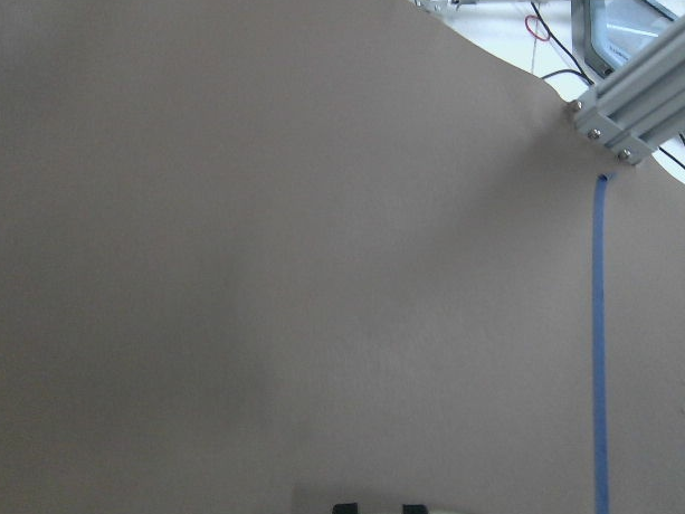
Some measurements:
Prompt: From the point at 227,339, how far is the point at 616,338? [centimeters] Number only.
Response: 25.6

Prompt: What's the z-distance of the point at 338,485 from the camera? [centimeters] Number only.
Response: 22.5

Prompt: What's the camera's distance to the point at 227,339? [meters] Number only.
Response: 0.232

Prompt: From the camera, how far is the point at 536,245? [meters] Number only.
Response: 0.343

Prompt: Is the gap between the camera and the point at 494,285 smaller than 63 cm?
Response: Yes.

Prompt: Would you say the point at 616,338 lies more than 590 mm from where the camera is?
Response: No.

